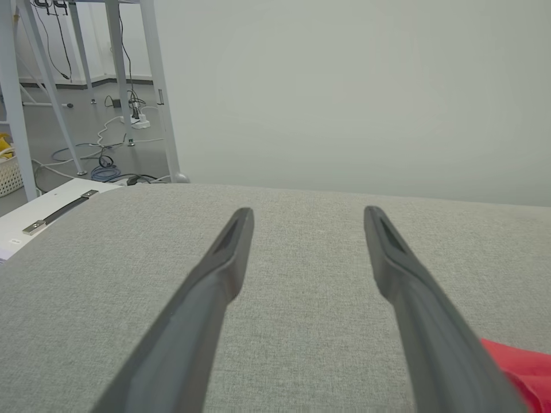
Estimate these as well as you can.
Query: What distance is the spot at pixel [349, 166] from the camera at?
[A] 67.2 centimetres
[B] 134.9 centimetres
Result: [A] 67.2 centimetres
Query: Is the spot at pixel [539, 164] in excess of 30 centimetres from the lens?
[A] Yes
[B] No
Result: [A] Yes
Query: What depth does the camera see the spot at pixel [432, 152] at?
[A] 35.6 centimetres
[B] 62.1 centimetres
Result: [B] 62.1 centimetres
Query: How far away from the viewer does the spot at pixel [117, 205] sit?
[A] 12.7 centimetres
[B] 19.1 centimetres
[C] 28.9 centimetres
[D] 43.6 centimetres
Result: [D] 43.6 centimetres
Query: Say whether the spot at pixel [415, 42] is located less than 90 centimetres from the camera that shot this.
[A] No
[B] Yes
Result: [B] Yes
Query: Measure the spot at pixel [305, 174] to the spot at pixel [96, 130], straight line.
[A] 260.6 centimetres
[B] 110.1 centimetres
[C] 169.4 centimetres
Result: [C] 169.4 centimetres
